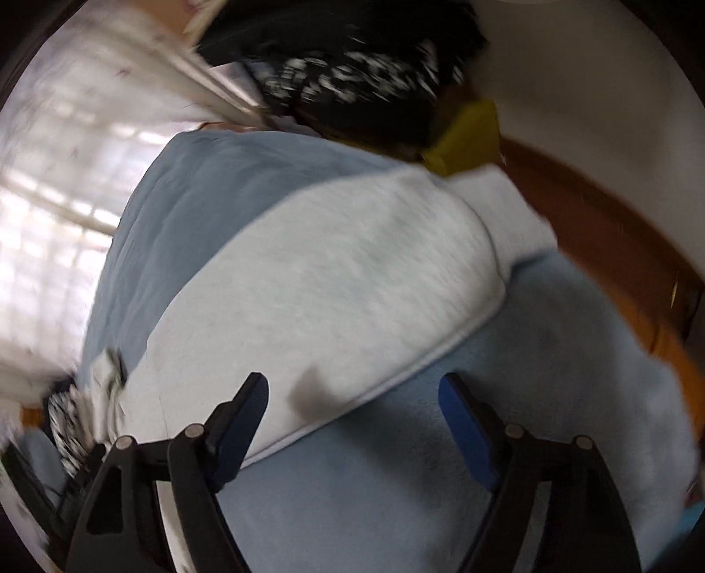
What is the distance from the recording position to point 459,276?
0.116 m

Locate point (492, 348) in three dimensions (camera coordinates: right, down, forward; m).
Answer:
(0.069, 0.022, 0.121)

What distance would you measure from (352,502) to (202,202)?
1.244 ft

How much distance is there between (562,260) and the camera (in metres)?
0.117

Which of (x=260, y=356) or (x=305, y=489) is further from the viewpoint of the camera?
(x=260, y=356)

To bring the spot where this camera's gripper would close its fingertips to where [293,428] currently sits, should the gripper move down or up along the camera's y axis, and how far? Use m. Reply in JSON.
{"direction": "down", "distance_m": 0.038}

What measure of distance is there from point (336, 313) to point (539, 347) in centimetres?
11.2

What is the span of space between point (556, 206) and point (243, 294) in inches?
34.38

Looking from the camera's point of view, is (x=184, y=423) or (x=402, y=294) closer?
(x=402, y=294)

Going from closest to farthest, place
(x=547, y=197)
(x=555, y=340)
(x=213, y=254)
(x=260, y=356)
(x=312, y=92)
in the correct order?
(x=555, y=340) → (x=260, y=356) → (x=213, y=254) → (x=312, y=92) → (x=547, y=197)

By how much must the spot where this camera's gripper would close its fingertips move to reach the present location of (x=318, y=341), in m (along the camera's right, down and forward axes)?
(-0.021, -0.015, 0.026)

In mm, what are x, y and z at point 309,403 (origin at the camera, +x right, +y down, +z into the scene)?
(-25, 57, 145)

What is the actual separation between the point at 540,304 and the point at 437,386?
69mm

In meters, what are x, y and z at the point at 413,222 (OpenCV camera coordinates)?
(0.031, -0.041, 0.131)

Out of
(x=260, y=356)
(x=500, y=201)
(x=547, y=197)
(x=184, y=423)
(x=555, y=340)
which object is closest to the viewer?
(x=555, y=340)

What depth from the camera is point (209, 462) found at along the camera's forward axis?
2.42 inches

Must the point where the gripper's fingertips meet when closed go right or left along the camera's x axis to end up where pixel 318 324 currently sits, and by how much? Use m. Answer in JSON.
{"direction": "left", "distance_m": 0.021}

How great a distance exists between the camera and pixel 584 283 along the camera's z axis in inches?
4.18

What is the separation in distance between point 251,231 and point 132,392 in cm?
36.4

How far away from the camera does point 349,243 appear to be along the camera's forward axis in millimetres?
151

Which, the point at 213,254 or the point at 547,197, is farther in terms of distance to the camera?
the point at 547,197

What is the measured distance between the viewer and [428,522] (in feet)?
0.324

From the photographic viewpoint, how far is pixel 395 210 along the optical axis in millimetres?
135

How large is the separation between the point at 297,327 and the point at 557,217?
0.835 meters

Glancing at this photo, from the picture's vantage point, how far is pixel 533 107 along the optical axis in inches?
16.43

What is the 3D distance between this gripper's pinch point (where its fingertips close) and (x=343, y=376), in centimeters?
1.3

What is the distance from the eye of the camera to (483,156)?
582mm
